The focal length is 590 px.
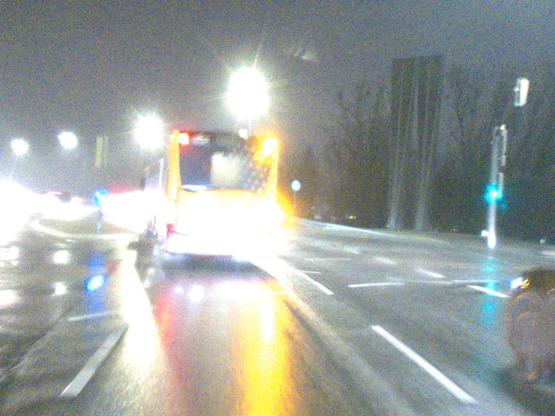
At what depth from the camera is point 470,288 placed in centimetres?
1197

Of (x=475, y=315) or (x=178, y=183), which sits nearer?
(x=475, y=315)

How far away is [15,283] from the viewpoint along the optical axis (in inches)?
401

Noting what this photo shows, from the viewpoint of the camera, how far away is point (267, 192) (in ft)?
42.9

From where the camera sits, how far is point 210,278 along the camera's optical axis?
1272 cm

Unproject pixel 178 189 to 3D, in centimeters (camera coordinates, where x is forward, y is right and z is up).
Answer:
(1271, -214, 38)

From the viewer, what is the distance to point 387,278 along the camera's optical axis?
43.8 feet

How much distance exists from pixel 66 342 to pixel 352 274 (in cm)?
851

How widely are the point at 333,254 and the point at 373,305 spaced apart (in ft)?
32.2

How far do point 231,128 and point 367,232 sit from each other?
59.3 feet

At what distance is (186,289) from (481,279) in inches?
268

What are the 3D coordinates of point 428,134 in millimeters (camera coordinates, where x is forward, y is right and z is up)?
(41662, 10706, 4993)

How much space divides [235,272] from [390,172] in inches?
1231

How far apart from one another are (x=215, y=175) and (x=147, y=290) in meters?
3.68

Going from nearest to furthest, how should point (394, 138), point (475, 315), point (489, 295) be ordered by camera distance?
1. point (475, 315)
2. point (489, 295)
3. point (394, 138)

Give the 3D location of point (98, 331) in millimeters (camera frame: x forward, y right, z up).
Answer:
(6964, -2109, -1389)

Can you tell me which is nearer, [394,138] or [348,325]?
[348,325]

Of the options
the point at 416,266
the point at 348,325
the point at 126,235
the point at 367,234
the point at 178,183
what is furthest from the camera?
the point at 367,234

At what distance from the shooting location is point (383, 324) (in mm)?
7835

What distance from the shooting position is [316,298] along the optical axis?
994cm

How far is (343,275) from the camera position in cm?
1345

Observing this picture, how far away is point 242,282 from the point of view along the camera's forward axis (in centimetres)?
1305

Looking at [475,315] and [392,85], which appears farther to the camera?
[392,85]
